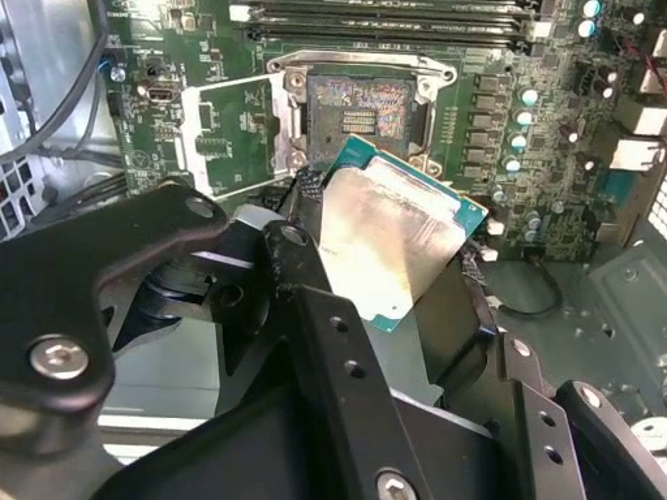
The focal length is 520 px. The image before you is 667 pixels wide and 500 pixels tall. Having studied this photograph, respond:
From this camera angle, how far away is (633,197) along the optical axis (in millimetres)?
295

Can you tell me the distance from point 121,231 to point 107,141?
271 millimetres

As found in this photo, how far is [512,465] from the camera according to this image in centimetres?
7.8

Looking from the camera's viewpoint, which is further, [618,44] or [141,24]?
[141,24]

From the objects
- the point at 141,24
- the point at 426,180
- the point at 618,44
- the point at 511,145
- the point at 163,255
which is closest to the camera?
the point at 163,255

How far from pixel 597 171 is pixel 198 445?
12.17 inches

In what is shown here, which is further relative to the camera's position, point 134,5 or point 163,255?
point 134,5

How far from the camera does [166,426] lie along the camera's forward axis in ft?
0.732

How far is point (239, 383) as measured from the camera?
9.9 cm

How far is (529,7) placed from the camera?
255 mm

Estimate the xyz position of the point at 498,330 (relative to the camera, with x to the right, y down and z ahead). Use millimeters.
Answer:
(40, 19, 123)

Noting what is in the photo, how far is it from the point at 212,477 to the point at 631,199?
30.7 cm

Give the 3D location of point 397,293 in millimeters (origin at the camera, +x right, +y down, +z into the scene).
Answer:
(19, 13, 155)

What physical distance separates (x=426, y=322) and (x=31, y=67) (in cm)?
28.3

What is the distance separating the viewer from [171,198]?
0.101 metres

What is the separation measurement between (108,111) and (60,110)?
0.068m

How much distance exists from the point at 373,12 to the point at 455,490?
246 millimetres

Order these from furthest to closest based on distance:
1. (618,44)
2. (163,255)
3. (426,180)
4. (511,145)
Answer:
(511,145) → (618,44) → (426,180) → (163,255)

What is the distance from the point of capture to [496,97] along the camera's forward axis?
0.287 meters

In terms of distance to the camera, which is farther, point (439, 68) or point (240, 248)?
point (439, 68)

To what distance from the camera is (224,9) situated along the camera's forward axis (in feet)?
0.883

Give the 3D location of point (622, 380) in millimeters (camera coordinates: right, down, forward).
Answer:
(142, 65, 248)

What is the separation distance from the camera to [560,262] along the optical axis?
34.3cm
